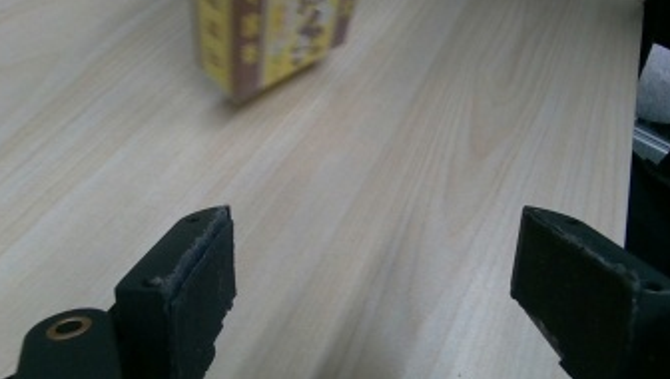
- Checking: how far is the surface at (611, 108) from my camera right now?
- 225 mm.
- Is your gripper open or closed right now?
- My gripper is open.
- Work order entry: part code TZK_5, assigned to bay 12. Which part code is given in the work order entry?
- TZK_5
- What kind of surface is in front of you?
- A light wood-grain tabletop
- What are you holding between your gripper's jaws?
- Nothing
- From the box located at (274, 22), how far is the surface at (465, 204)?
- 98 mm.
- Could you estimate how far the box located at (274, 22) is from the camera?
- 149 mm.
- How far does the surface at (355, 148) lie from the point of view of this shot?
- 176 mm.
